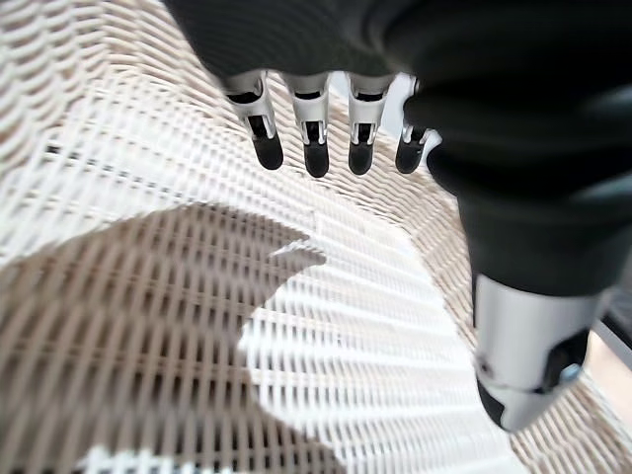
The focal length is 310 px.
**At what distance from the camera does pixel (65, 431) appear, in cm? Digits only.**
8.5

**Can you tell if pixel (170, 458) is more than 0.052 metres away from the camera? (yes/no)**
Yes

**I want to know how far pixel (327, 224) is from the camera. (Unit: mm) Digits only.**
245

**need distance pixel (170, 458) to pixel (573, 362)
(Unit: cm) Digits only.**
11.2

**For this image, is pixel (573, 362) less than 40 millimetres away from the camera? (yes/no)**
No

